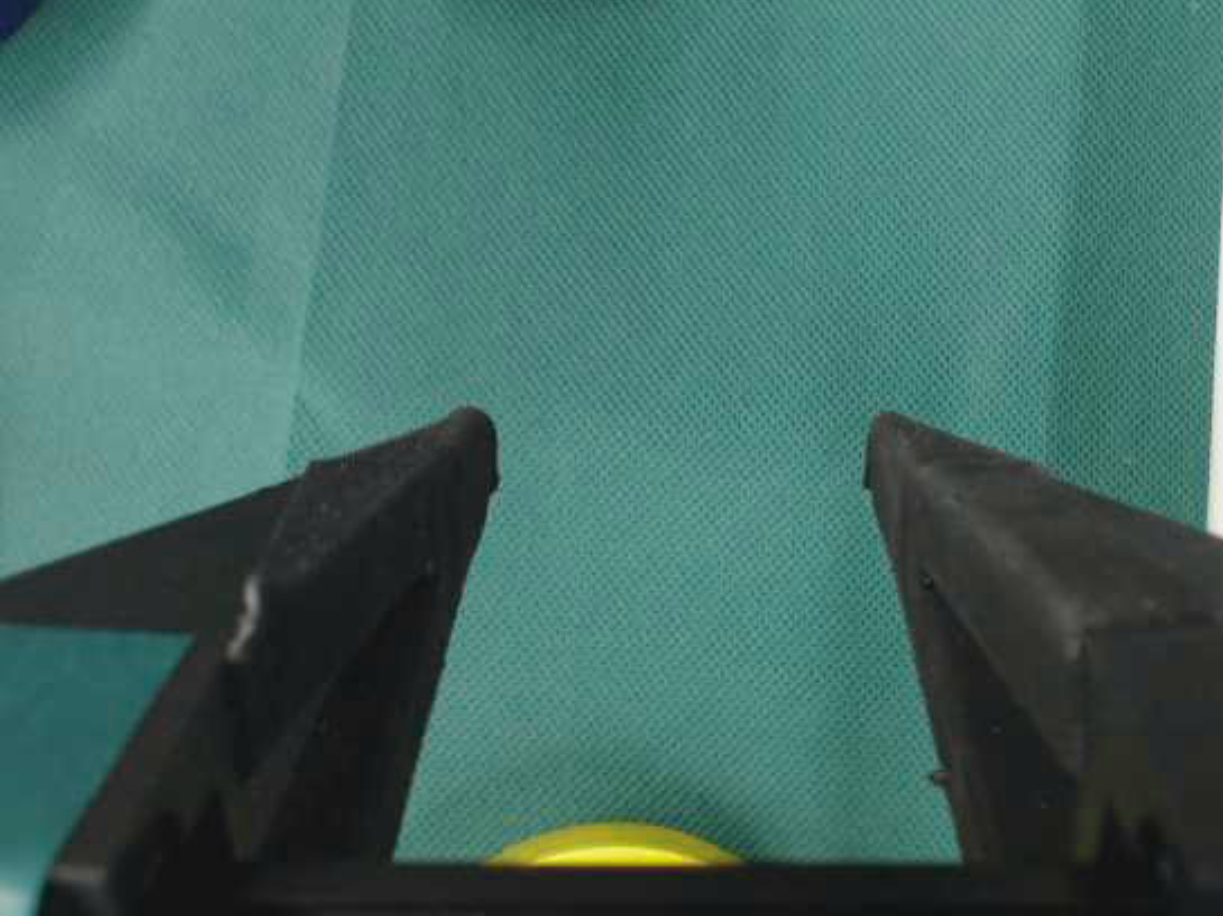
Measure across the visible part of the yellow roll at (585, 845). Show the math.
Actual size ≈ 3.3 cm
Endpoints: (508, 845), (716, 845)
Size in the image = 716 - 508 = 208 px
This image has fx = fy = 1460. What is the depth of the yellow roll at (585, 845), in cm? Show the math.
Distance = focal length · actual size / size in the image = 1460 · 3.3 / 208 = 23.2 cm
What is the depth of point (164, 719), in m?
0.081
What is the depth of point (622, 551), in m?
0.240
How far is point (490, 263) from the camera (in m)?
0.244
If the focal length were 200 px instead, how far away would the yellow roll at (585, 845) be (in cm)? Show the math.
Distance = focal length · actual size / size in the image = 200 · 3.3 / 208 = 3.2 cm
